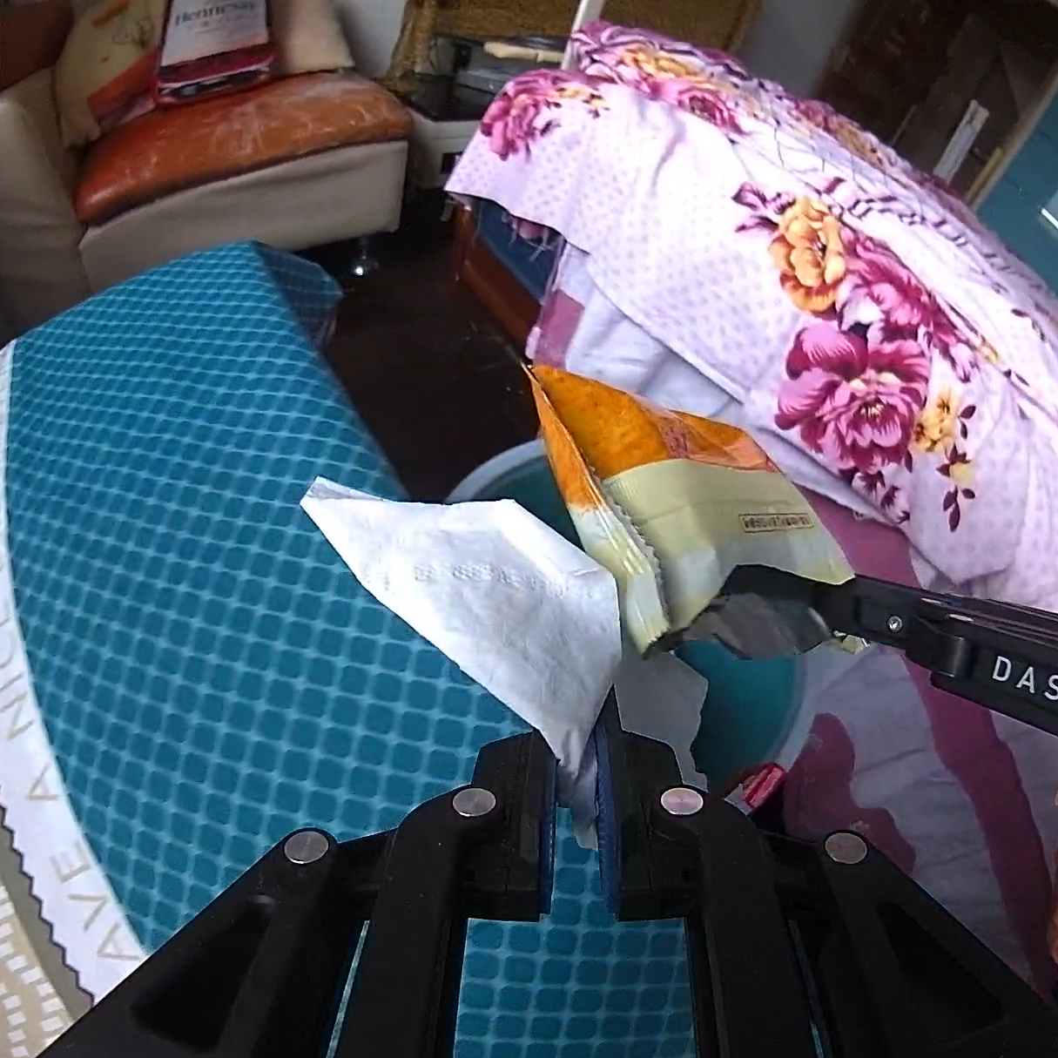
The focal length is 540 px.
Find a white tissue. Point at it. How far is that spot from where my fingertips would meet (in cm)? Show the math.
Where the fingertips would meet: pixel (568, 706), depth ~ 13.1 cm
White tissue: pixel (515, 603), depth ~ 12.2 cm
Ahead = object depth - fingertip depth = 12.2 - 13.1 = -0.9 cm
Right of the fingertips ~ -1.2 cm
Down from the fingertips ~ -2.7 cm
Distance = sqrt(ahead**2 + right**2 + down**2) = sqrt((-0.9)**2 + (-1.2)**2 + (-2.7)**2) = 3.1 cm
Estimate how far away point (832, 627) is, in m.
0.16
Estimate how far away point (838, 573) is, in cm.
15.6
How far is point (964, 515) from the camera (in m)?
0.28
